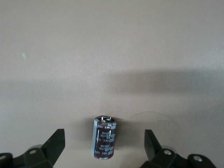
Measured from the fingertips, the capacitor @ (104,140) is 0.4 cm away.
